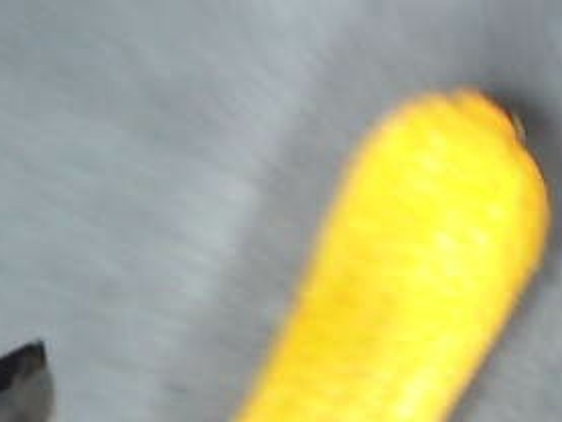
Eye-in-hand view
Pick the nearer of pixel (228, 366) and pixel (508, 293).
pixel (508, 293)
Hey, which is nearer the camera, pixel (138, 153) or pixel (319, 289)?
pixel (319, 289)
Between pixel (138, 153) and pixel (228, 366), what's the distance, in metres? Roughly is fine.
0.06 meters
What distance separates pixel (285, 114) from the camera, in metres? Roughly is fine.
0.22 meters
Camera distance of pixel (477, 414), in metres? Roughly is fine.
0.21 meters
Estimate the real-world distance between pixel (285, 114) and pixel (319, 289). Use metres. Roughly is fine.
0.05 meters
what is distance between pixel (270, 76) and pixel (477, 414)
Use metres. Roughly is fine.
0.09 meters
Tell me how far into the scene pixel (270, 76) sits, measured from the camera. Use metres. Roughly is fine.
0.22 meters
